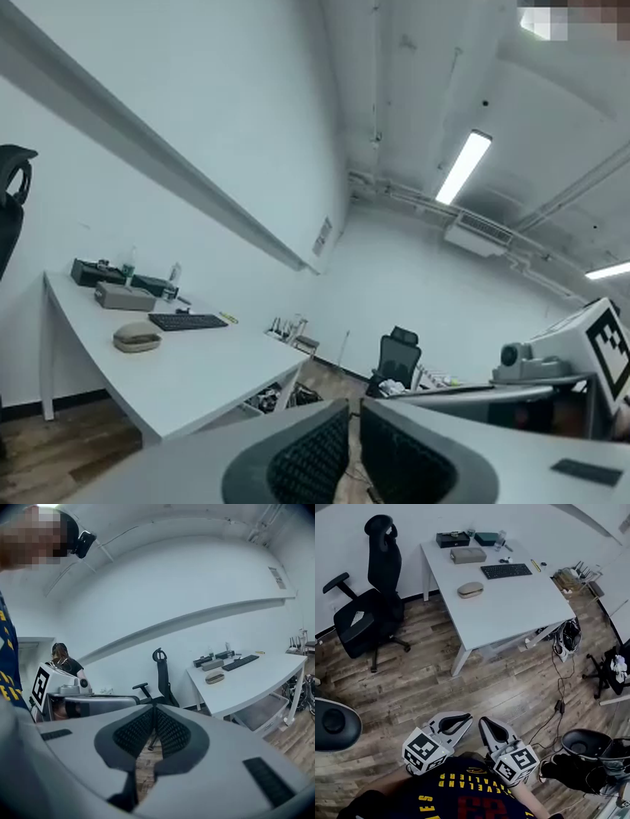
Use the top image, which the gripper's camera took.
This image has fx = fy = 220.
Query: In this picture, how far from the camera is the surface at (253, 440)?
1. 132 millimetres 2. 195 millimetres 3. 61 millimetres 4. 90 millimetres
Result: 3
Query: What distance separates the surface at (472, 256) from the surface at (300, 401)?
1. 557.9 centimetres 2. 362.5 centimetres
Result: 2
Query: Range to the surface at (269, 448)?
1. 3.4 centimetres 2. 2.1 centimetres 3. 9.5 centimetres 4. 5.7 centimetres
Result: 4
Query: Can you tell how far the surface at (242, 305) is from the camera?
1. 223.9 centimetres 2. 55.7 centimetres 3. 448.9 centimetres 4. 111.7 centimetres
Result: 1
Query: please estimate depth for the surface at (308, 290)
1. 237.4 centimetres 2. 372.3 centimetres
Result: 2
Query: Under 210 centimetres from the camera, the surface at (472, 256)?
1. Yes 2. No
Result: 2
